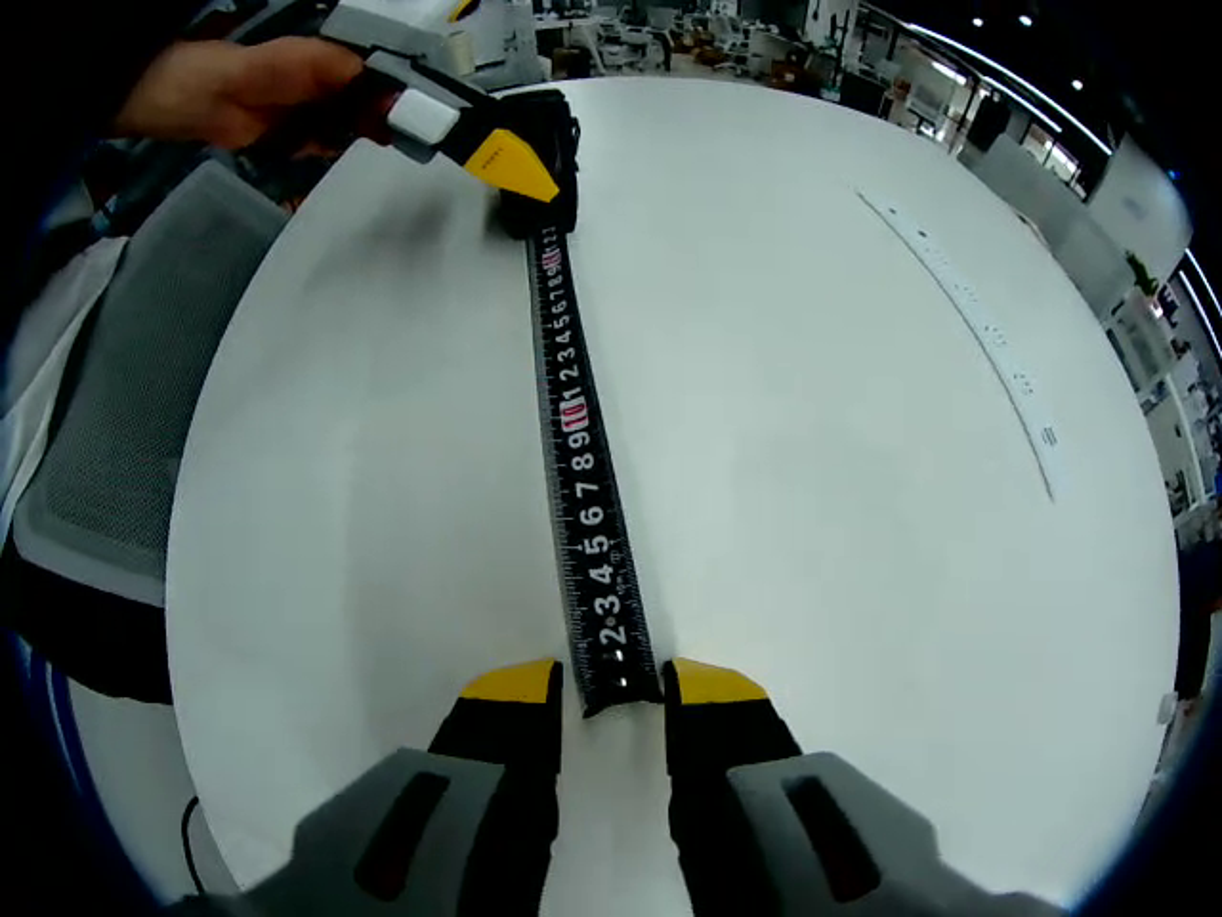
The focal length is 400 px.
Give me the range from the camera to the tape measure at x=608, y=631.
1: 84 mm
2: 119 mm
2: 119 mm

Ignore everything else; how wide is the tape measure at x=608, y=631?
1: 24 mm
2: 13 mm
1: 24 mm

